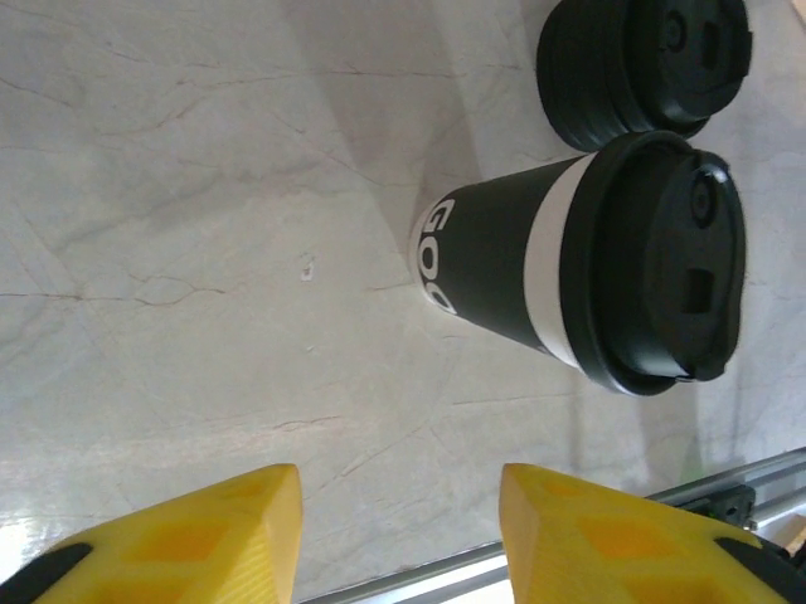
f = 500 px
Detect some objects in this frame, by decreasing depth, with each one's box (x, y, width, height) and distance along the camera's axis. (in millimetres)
1. metal rail: [304, 448, 502, 156], 286 mm
2. black collapsible cup: [538, 0, 214, 151], 236 mm
3. black collapsible cup: [409, 132, 337, 264], 139 mm

